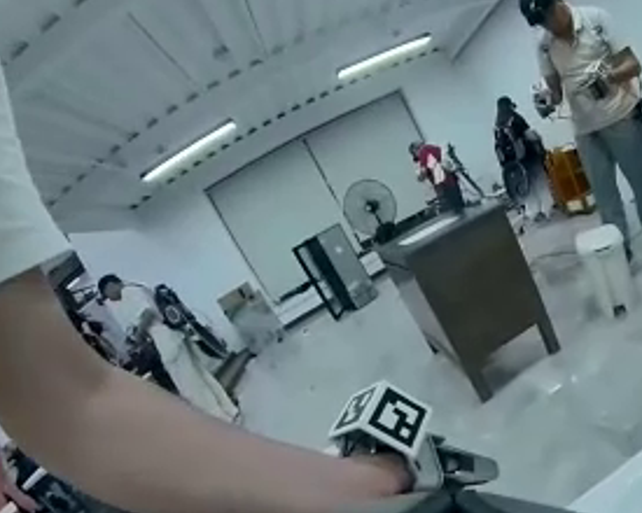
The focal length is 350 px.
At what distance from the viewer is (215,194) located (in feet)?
17.549

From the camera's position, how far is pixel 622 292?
47.67 inches

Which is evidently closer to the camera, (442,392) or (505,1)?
(442,392)

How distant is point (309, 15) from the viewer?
3.202 meters

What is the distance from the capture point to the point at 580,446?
2.643 ft

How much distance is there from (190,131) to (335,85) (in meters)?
2.036

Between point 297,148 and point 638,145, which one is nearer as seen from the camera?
point 638,145

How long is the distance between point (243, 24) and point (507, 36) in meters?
2.952

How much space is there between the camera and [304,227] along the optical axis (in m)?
5.300

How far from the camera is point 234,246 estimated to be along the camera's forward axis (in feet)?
17.688

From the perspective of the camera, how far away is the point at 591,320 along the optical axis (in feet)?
4.405

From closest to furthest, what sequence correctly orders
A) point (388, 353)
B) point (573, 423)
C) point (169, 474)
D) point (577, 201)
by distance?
point (169, 474) < point (573, 423) < point (388, 353) < point (577, 201)

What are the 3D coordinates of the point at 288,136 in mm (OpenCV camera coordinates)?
(-500, -1676, 5221)

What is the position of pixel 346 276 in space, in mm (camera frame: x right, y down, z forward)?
(294, 231, 4303)

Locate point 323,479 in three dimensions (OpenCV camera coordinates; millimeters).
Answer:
(-9, 194, 285)

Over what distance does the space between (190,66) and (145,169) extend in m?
1.682

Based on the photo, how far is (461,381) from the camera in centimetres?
160.4

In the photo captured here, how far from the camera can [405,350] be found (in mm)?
2374

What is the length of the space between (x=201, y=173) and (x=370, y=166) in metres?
2.359

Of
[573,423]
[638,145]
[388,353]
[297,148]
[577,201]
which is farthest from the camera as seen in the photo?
[297,148]

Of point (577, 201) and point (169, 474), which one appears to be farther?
point (577, 201)

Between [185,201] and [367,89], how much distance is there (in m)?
2.977

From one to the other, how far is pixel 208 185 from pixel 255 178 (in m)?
0.670
